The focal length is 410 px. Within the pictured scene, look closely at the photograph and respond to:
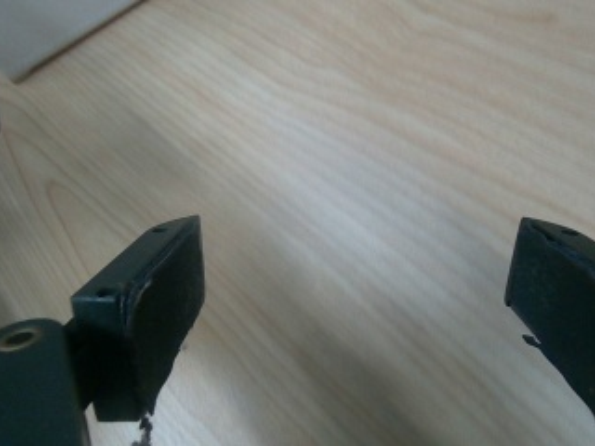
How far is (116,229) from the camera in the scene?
0.169 metres

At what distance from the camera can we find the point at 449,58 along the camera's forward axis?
0.189m

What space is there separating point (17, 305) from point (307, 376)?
115 millimetres

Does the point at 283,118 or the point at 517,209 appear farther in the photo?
the point at 283,118

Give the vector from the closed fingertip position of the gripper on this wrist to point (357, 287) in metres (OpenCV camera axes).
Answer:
(0.008, 0.016, 0.030)

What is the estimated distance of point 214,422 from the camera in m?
0.128

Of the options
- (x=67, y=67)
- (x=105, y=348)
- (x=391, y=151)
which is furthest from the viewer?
(x=67, y=67)

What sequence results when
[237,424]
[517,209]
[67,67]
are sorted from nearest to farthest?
1. [237,424]
2. [517,209]
3. [67,67]

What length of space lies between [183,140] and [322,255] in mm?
88

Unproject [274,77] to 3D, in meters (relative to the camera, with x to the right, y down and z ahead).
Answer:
(-0.011, -0.072, 0.200)

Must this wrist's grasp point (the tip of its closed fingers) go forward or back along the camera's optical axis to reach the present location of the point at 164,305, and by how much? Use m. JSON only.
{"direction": "back", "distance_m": 0.035}

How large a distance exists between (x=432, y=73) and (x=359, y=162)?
0.200ft

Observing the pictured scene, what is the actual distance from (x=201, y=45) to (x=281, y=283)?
0.477 feet

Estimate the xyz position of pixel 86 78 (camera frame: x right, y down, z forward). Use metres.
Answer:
(-0.112, -0.077, 0.219)

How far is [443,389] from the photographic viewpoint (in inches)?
4.80

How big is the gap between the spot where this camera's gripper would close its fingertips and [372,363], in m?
0.044

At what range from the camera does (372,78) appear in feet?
0.621

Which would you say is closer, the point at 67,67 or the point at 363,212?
the point at 363,212

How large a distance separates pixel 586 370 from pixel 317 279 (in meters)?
0.088

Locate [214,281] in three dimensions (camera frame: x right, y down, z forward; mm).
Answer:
(-30, 22, 151)

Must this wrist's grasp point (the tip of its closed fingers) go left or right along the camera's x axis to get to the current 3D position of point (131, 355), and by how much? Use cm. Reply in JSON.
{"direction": "left", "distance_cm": 4.0}

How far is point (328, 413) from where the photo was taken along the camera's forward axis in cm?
12.4

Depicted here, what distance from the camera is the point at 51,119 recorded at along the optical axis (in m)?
0.208

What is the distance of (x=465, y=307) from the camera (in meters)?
0.133

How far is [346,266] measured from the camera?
146mm

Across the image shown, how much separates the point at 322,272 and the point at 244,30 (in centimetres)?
14.8

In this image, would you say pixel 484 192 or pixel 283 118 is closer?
pixel 484 192
